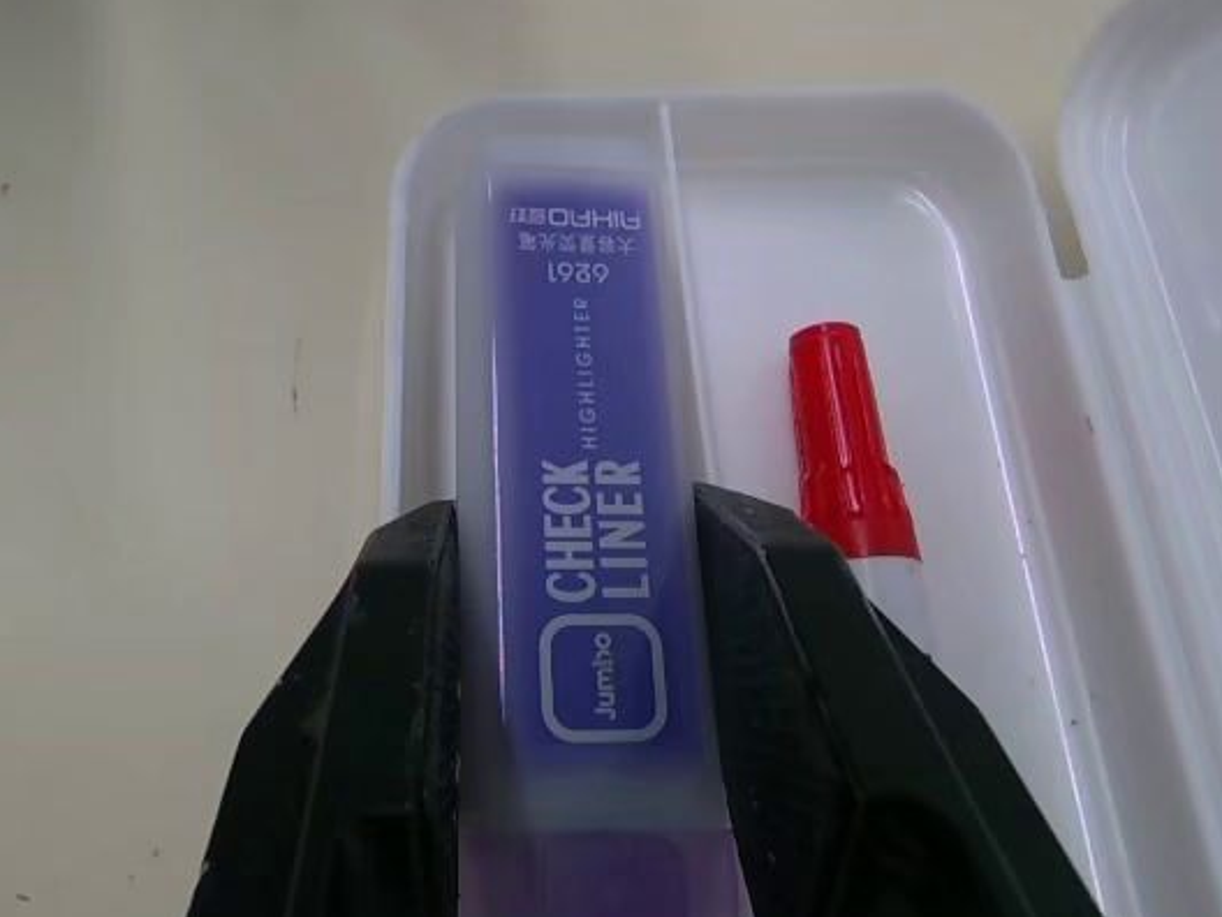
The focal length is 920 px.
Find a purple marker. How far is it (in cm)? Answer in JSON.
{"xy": [598, 846], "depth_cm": 8.2}
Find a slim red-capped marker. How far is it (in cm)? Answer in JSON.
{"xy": [855, 501], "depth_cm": 12.3}
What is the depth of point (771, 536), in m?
0.08
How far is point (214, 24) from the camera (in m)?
0.16
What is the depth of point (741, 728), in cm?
7.9
